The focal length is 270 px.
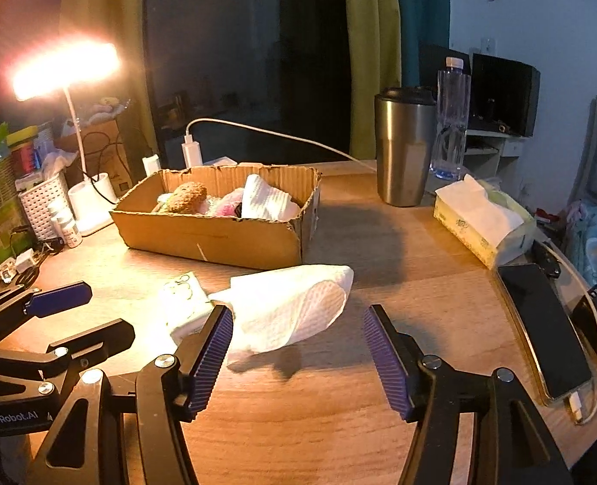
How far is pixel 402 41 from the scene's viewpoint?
712 mm

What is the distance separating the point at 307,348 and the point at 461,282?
0.566 ft

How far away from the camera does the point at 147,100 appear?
48.1 cm

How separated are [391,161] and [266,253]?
0.213 meters

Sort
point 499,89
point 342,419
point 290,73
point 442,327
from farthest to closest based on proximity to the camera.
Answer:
point 499,89 > point 290,73 > point 442,327 > point 342,419

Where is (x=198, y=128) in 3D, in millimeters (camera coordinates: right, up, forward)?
(-327, 371, 764)

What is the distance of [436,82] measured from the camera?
1.104m

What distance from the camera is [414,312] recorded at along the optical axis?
0.716 feet

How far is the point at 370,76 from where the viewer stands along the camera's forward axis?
75.1cm

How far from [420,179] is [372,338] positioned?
29.8 centimetres

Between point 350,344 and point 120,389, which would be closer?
point 120,389

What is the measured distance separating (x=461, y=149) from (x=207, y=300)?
47.6cm

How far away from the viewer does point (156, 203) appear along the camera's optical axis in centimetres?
37.6

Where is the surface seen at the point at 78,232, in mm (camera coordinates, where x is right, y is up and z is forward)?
(-377, 15, 338)

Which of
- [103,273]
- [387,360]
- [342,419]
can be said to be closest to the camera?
[387,360]

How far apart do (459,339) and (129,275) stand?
36.2 centimetres

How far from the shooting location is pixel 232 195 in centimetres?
29.6

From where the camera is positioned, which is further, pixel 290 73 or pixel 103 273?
pixel 290 73

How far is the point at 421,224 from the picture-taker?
0.329 metres

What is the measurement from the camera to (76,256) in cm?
31.5

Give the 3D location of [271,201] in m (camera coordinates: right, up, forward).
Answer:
(-0.031, 0.048, 0.303)

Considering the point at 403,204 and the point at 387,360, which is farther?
the point at 403,204

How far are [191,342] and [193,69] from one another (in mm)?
861
